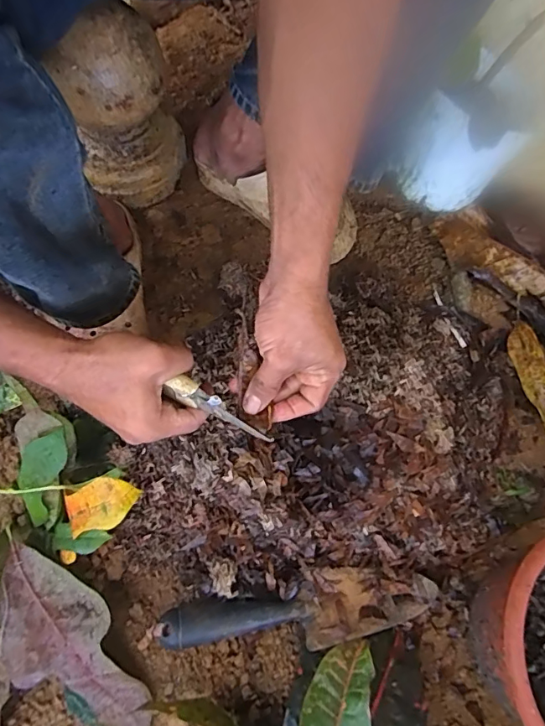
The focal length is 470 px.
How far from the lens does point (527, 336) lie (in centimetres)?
54.3

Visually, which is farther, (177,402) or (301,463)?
(301,463)

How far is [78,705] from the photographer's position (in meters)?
0.437

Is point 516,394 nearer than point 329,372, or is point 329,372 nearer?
point 329,372

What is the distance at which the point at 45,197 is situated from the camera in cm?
33.6

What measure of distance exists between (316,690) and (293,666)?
1.49 inches

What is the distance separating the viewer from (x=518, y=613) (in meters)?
0.362

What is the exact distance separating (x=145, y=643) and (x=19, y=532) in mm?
167

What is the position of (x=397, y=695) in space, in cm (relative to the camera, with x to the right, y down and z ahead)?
(11.0, 29.2, 41.7)

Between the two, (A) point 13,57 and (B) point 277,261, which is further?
(B) point 277,261

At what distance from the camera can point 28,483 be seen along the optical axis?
446mm

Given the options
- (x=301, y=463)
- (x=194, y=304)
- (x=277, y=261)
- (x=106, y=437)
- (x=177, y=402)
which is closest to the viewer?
(x=277, y=261)

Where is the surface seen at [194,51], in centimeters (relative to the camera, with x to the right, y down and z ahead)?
(-11.6, -46.3, 70.4)

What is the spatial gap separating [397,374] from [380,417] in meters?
0.048

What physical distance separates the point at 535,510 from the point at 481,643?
0.551 feet

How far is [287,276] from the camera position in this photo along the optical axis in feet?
1.146

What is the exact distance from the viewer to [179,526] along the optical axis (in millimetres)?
466

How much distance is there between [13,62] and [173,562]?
421 millimetres

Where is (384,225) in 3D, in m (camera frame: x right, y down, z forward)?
(0.145, -0.178, 0.615)

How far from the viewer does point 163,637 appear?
0.419m

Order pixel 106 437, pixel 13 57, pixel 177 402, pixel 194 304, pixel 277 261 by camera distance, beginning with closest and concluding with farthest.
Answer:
pixel 13 57 < pixel 277 261 < pixel 177 402 < pixel 106 437 < pixel 194 304

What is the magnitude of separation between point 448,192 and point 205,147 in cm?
29.6

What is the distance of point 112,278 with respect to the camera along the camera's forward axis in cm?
38.7
